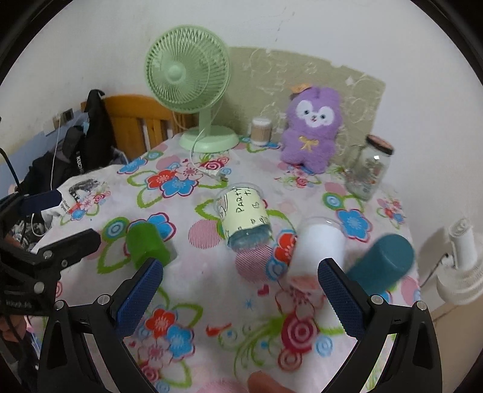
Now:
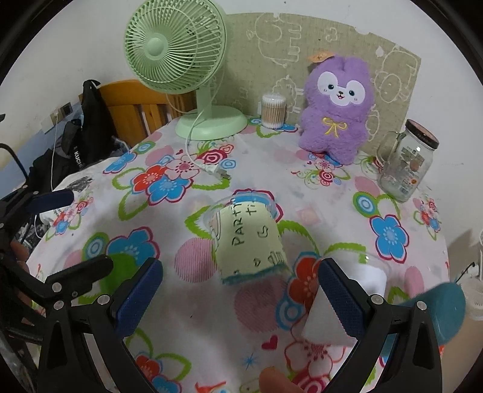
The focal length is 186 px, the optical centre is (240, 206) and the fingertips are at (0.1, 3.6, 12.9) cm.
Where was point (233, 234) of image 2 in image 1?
[236, 206]
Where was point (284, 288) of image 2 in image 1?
[270, 252]
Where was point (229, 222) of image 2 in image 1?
[233, 199]
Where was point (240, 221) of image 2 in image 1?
[241, 198]
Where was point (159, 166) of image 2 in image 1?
[169, 170]
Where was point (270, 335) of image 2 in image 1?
[263, 284]
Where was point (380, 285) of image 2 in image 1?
[333, 242]
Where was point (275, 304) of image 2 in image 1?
[265, 263]
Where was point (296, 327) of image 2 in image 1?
[282, 279]
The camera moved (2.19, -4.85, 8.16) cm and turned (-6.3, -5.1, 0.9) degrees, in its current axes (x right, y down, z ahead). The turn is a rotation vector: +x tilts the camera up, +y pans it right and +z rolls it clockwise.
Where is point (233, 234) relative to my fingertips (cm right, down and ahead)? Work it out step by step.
Match in image 1: (236, 206)
Lens distortion: small
With the camera's turn undone = (236, 206) rotated by (6.3, 5.1, -0.9) degrees = (252, 185)
Parallax in y = 185 - 234 = -49 px
Pixels from centre = 185 - 206 = -21 px
Depth = (focal length * move down - pixels from centre * move ahead) / parallax = (186 * (-4.85) - (-21) * 8.16) / (-49) = (-902.1 - (-171.36)) / (-49) = -730.74 / (-49) = 14.9 cm
Right of the camera = (x - centre x) * depth / focal length = (233 - 240) * 14.9 / 186 = -0.6 cm
Down from the camera = (y - centre y) * depth / focal length = (234 - 206) * 14.9 / 186 = 2.2 cm
From the fingertips = (right, down, depth) - fingertips = (-0.6, 2.2, 14.9) - (0.1, 3.6, 12.9) = (-0.7, -1.4, 2.0) cm
Between the fingers? no
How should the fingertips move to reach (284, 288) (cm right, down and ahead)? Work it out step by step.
Match in image 1: (270, 252)
Lens distortion: too large to triangulate
Depth ≈ 17.7 cm
Right of the camera ≈ 4.5 cm
Down from the camera ≈ 8.5 cm
From the fingertips = (right, down, depth) - fingertips = (4.5, 8.5, 17.7) - (0.1, 3.6, 12.9) = (4.4, 4.9, 4.8) cm
Between the fingers? no
